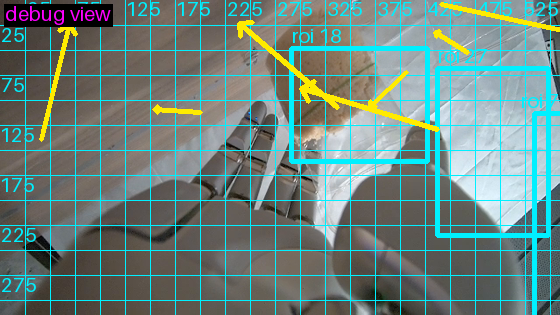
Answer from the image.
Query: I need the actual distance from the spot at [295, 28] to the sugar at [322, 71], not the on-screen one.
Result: 2.6cm
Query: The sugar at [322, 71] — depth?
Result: 10.4cm
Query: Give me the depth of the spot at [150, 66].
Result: 13.7cm
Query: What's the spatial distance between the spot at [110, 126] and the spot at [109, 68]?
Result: 8.8cm
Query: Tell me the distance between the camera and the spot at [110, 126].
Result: 18.0cm
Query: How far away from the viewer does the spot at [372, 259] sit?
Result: 4.6cm
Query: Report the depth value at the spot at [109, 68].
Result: 11.5cm
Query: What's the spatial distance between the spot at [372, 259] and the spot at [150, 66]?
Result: 16.9cm
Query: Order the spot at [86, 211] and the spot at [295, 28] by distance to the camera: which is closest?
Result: the spot at [295, 28]
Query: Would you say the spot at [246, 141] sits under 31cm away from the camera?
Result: yes
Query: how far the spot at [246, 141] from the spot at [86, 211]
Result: 55.8cm
